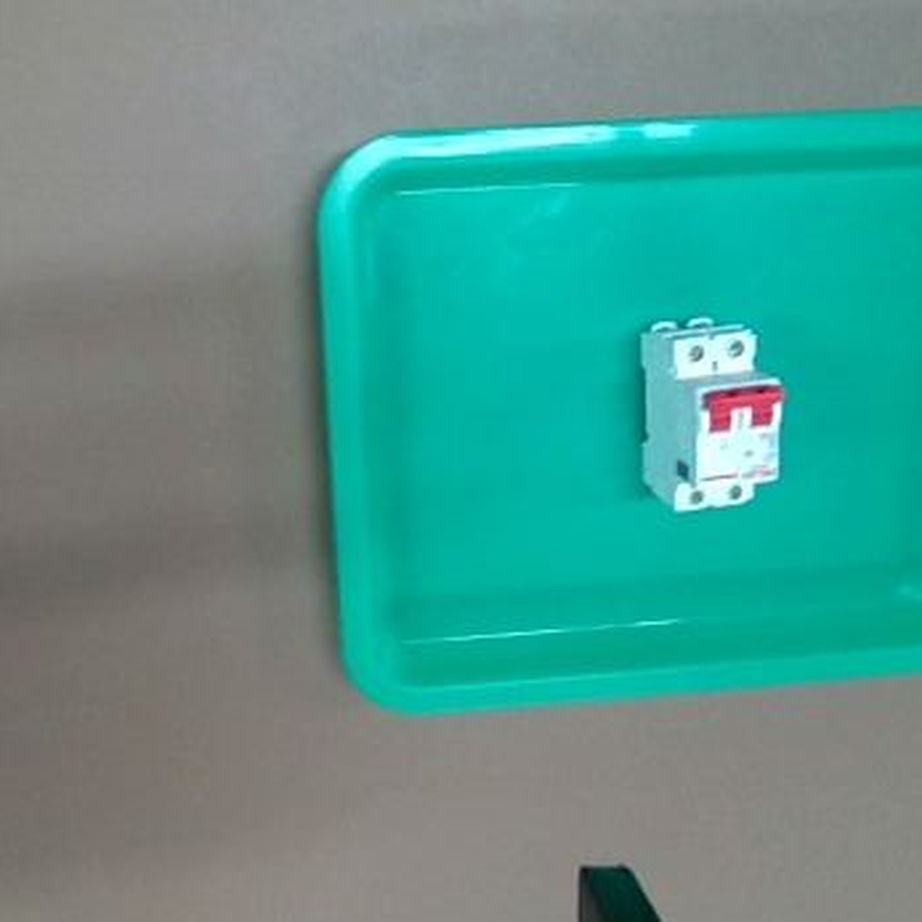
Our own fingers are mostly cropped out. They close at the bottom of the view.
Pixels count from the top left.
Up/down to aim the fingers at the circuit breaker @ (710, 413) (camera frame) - Up.
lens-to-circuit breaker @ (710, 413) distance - 42cm.
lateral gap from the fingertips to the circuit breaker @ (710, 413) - 16cm to the right.
